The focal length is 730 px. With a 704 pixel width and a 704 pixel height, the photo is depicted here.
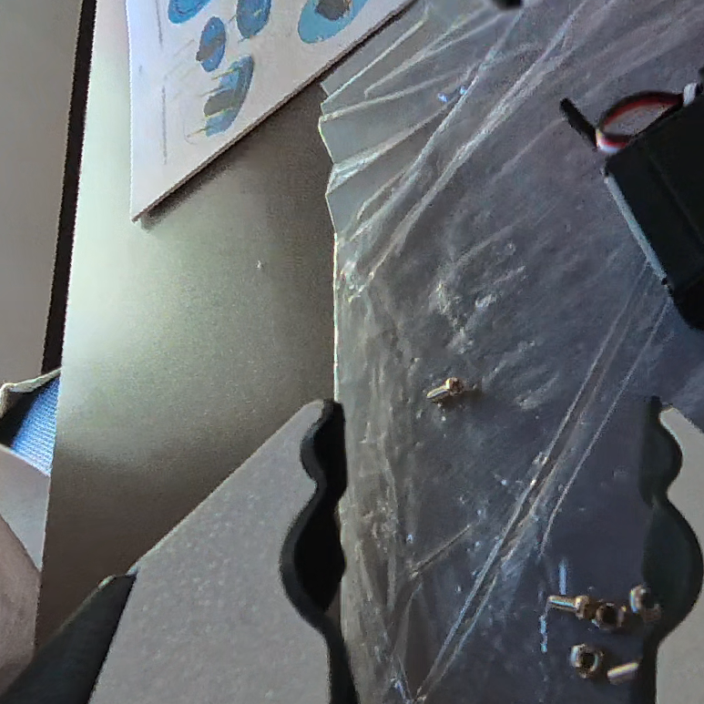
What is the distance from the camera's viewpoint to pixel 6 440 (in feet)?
2.041

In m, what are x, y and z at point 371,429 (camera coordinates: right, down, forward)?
(0.007, 0.024, 0.214)

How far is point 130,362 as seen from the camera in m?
0.316

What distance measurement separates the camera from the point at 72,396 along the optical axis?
1.099ft

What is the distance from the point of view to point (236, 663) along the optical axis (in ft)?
0.257

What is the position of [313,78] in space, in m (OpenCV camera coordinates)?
(-0.009, -0.101, 0.321)

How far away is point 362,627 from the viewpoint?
0.183 meters

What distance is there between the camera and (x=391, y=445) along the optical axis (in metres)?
0.206

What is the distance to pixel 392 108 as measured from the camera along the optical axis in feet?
0.904

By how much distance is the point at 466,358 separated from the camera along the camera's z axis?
20.2 centimetres

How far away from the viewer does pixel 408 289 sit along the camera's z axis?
0.230m
